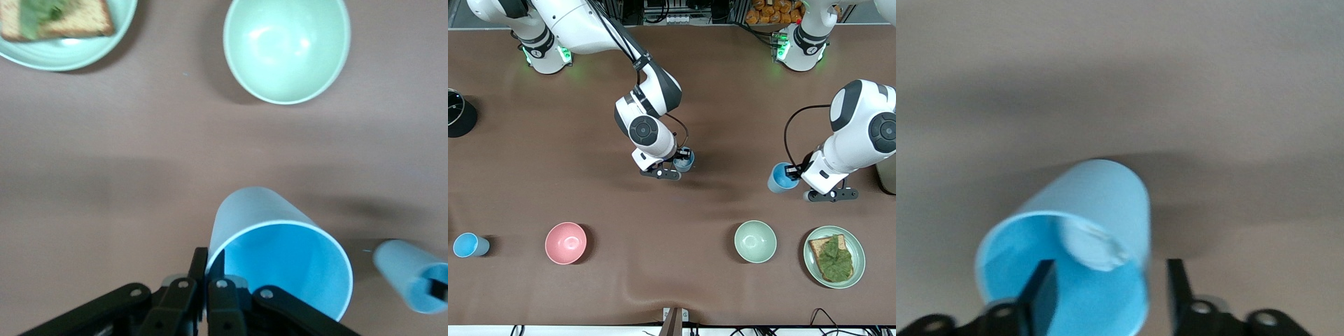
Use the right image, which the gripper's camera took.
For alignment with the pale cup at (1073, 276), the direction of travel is left.
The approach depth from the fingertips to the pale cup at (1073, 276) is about 23 mm.
